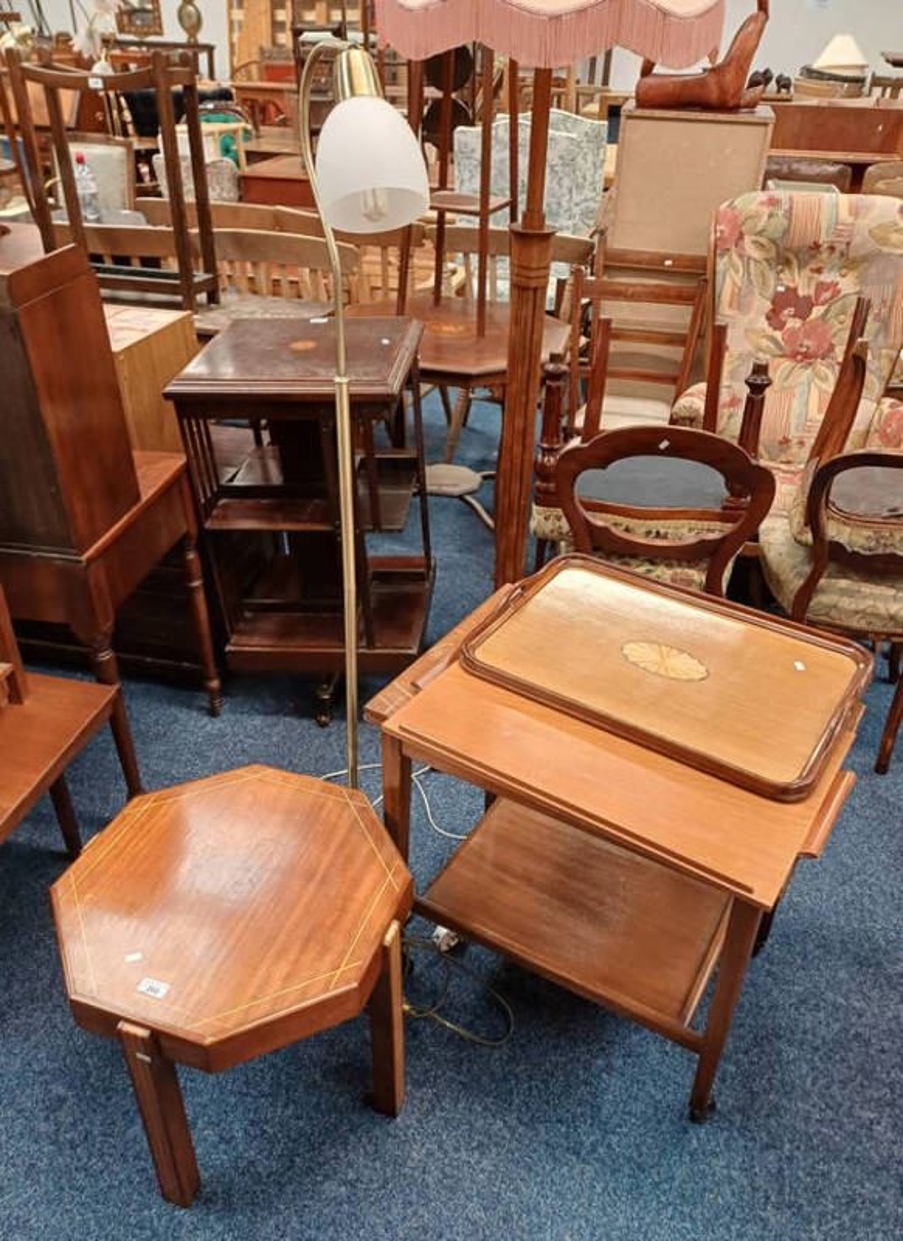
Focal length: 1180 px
Operator: Can you tell me whether the inlaid octagonal table at x=235, y=937 or the surface at x=50, y=346 is closer to the camera?
Robot: The inlaid octagonal table at x=235, y=937
Operator: In this picture, how far from the camera is the brass lamp stem?
Robot: About 1.8 m
Operator: camera to the inlaid mahogany tray distance pls
Robot: About 1.8 m
Operator: So which is further, the surface at x=61, y=1041 or the surface at x=577, y=28?
Robot: The surface at x=61, y=1041
Operator: Tell me how far into the scene the surface at x=331, y=923 sits, measured from the camera.
Robot: About 1.7 m
